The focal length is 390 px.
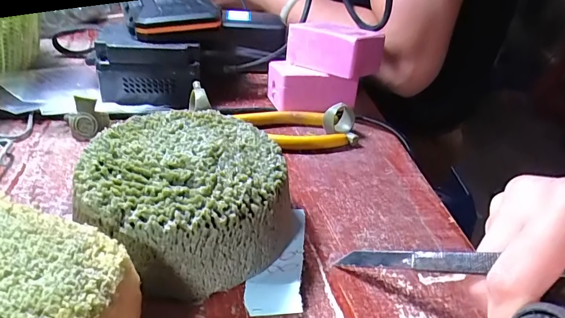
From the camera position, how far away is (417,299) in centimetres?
18.7

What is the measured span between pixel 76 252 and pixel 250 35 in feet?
0.91

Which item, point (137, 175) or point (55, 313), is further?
point (137, 175)

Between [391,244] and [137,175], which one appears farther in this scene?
[391,244]

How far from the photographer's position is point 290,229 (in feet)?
0.70

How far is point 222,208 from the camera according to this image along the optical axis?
167mm

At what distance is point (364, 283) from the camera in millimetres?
193

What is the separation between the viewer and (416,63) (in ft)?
1.28

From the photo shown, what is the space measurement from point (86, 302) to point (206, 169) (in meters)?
0.07

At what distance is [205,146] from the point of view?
197mm

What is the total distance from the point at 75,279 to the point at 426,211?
0.640ft

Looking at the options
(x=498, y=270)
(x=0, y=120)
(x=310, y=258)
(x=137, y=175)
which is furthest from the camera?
(x=0, y=120)

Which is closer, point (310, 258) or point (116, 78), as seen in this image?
point (310, 258)

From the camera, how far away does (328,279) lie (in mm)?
193

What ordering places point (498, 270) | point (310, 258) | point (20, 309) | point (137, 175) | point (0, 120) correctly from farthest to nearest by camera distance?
point (0, 120) > point (310, 258) > point (137, 175) > point (498, 270) > point (20, 309)

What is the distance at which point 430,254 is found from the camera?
0.577ft

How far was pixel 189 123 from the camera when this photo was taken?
0.715 ft

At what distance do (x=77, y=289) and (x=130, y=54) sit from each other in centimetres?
21.3

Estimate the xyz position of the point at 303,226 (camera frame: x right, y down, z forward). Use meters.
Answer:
(0.012, 0.038, 0.222)

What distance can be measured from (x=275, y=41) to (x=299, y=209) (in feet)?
0.67

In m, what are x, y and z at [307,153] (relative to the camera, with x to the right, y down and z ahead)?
(0.018, -0.004, 0.288)

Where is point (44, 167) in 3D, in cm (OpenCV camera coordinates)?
(-15.0, 0.5, 24.7)

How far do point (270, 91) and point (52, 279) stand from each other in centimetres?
24.8
